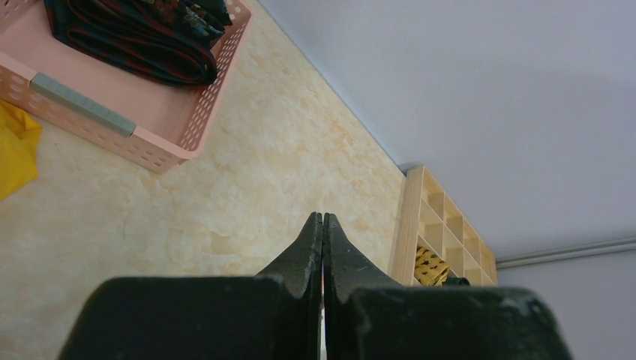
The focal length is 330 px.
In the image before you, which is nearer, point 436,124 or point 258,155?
point 258,155

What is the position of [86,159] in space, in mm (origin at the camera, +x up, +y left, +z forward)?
(22, 250, 338)

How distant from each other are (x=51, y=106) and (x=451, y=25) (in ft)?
2.058

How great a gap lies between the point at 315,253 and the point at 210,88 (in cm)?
39.0

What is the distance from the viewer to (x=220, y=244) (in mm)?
418

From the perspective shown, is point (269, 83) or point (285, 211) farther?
point (269, 83)

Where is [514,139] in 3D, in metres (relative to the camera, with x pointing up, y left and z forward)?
(0.093, -0.442, 0.741)

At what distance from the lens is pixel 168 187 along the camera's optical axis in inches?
15.47

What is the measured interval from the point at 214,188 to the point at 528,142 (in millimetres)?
692

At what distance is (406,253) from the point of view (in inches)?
26.88

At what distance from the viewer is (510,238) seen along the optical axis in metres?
0.977

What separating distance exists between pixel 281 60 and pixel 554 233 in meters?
0.880

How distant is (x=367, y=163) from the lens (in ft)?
2.448

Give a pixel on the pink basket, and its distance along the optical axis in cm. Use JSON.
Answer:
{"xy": [172, 146], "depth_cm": 32.5}

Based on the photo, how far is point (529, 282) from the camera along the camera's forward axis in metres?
0.959

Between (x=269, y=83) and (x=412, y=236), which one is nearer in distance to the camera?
(x=269, y=83)

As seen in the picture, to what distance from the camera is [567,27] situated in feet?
1.843

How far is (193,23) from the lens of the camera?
44.0 centimetres
